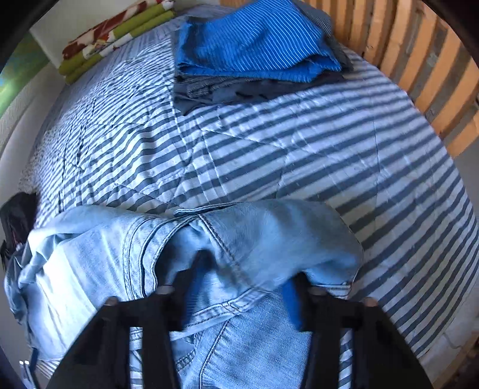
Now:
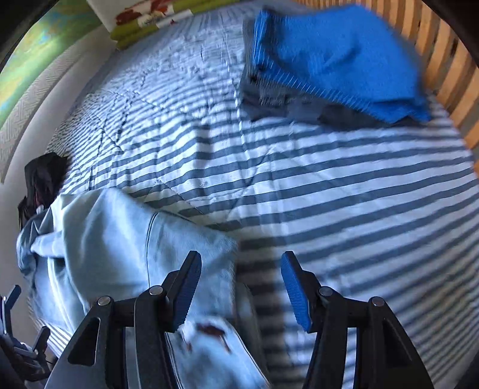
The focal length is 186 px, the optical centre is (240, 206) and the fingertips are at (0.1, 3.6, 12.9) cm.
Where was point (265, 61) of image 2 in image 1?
[184, 61]
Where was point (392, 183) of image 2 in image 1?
[321, 130]
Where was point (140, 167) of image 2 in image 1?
[99, 178]
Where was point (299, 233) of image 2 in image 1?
[238, 189]
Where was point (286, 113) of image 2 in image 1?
[212, 99]
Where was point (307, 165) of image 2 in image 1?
[236, 134]
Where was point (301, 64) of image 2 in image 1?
[218, 55]
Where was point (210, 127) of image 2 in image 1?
[152, 128]
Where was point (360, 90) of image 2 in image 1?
[272, 62]
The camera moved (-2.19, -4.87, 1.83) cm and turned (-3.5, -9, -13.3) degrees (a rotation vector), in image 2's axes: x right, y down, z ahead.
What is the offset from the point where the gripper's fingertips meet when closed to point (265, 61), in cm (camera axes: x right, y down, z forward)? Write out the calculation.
Same point in image 1: (184, 61)
Lens distortion: too large to triangulate
Depth ≈ 15.3 cm
Right of the camera ≈ 2.7 cm
Down from the camera ≈ -15.6 cm
From the fingertips = (right, down, depth) − fingertips = (2.7, -15.6, 15.3) − (0.1, 3.6, 12.9) = (2.6, -19.2, 2.4) cm
Between the fingers? no
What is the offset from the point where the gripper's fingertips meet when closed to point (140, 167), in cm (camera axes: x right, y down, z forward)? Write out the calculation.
Same point in image 1: (99, 178)
Lens distortion: too large to triangulate
Depth ≈ 23.4 cm
Right of the camera ≈ -14.3 cm
Down from the camera ≈ -5.5 cm
From the fingertips = (right, down, depth) − fingertips = (-14.3, -5.5, 23.4) − (0.1, 3.6, 12.9) = (-14.4, -9.1, 10.5) cm
Between the fingers? no
